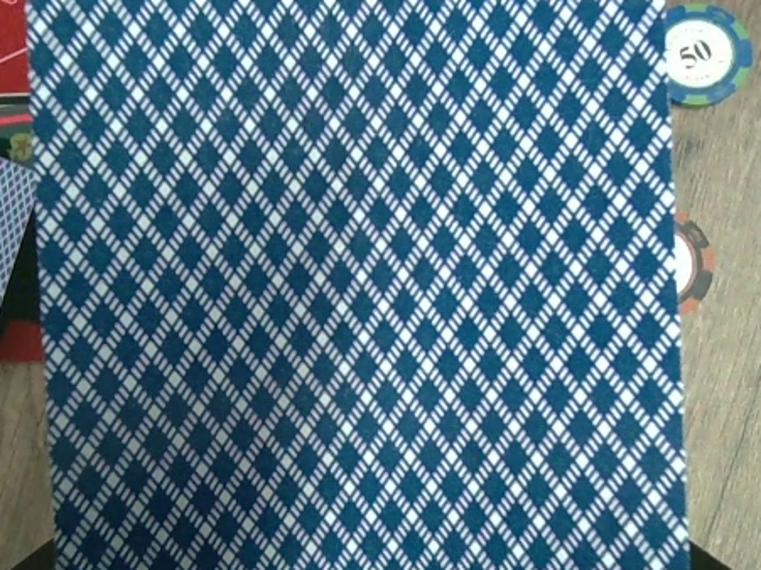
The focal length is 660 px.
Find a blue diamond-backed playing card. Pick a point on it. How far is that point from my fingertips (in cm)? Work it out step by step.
Where the fingertips would meet: pixel (368, 528), depth ≈ 9.5 cm
Blue diamond-backed playing card: pixel (358, 333), depth ≈ 6.3 cm
Forward = object depth - fingertip depth = 6.3 - 9.5 = -3.2 cm
Right of the fingertips ≈ -0.1 cm
Down from the fingertips ≈ -3.0 cm
Distance = √(forward² + right² + down²) = √((-3.2)² + (-0.1)² + (-3.0)²) = 4.4 cm
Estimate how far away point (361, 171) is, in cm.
6.4
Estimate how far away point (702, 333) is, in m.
0.235
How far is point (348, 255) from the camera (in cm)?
6.4
